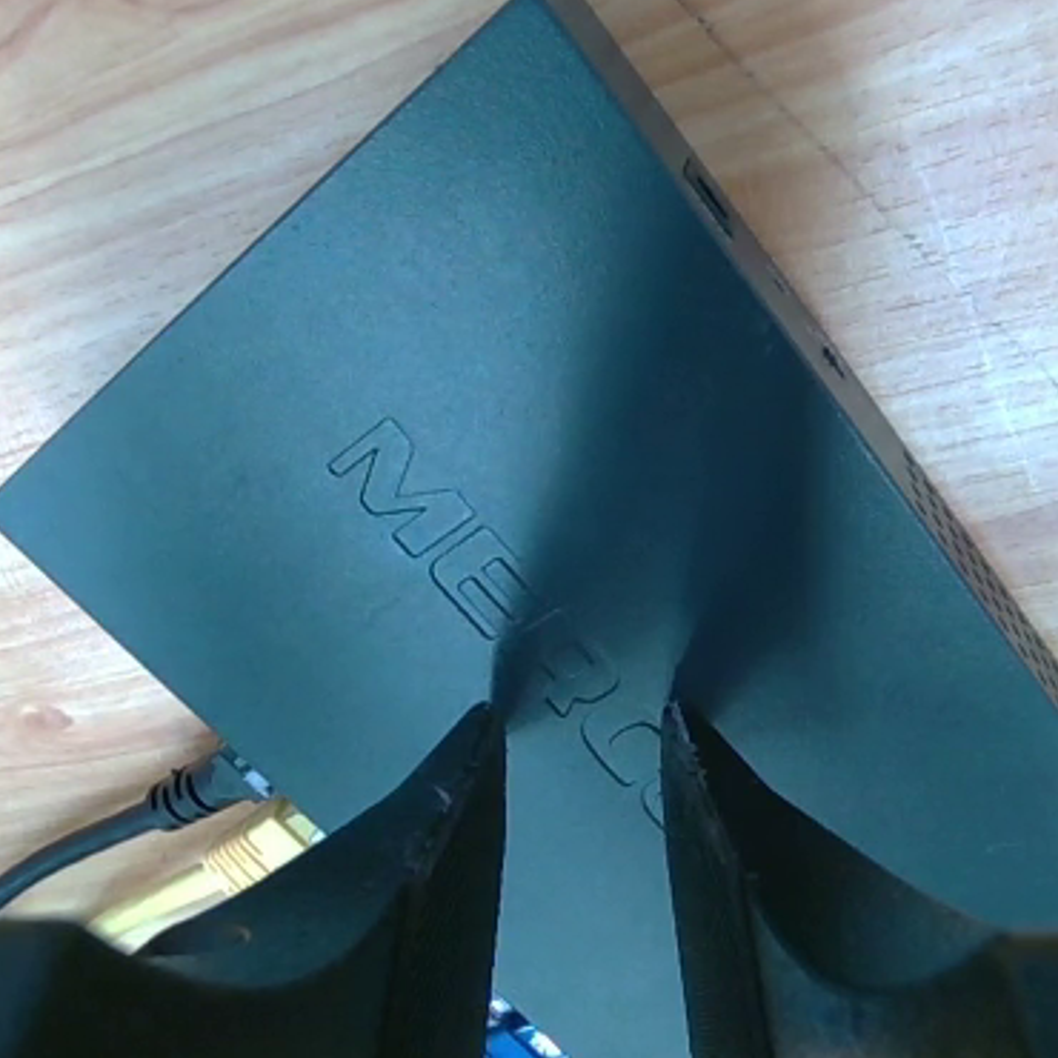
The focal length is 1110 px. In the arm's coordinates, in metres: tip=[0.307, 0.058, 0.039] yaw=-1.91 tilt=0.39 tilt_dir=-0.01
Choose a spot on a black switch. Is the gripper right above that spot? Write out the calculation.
Black switch: at (550, 390)
Spot straight below the gripper: (587, 728)
Gap right in the image: about -0.004 m
Gap up in the image: about 0.047 m
Image right, in the arm's axes = (cos(yaw), sin(yaw)) = (cos(-1.91), sin(-1.91)) = (-0.333, -0.943)
Image up, in the arm's axes = (-sin(yaw), cos(yaw)) = (0.943, -0.333)
Move = gap right * image right + gap up * image up = -0.004 * (-0.333, -0.943) + 0.047 * (0.943, -0.333) = (0.046, -0.012) m
Target = tip + move = (0.307, 0.058) + (0.046, -0.012) = (0.353, 0.046) m
Distance to move = sqrt(0.046^2 + (-0.012)^2) = 0.048 m
Lined up (within 0.02 m)? 0.048 >= 0.02, so no
